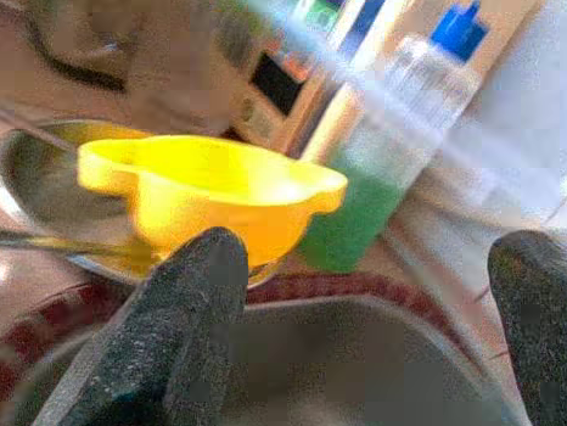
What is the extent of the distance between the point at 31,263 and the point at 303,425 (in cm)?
28.5

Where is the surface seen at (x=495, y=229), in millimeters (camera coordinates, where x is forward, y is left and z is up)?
(453, -202, -16)

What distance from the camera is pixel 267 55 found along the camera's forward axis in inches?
16.91

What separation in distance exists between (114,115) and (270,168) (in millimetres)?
157

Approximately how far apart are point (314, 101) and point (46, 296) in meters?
0.24

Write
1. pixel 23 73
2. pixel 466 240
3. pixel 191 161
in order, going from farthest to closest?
1. pixel 466 240
2. pixel 23 73
3. pixel 191 161

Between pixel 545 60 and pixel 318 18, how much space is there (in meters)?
0.22

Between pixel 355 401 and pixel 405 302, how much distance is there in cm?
10.6

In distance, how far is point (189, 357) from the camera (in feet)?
0.22

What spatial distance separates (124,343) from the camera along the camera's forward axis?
63 millimetres

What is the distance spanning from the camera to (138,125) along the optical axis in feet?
1.35

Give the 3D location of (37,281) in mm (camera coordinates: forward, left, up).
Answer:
(230, 111, -31)

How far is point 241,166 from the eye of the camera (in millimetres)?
331

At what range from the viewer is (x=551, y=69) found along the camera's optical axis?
1.399 ft

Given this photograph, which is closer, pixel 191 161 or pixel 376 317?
pixel 191 161

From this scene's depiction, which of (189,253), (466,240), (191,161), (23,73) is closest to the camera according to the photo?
(189,253)

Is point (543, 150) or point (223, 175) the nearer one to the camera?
point (223, 175)

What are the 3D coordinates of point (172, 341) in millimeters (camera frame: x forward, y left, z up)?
(64, 14, -16)

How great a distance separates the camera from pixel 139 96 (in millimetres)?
446

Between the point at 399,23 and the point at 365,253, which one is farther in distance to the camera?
the point at 365,253

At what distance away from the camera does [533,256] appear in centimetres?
8.3

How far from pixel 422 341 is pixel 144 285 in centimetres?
36.7

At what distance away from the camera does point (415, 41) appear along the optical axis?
1.030 feet
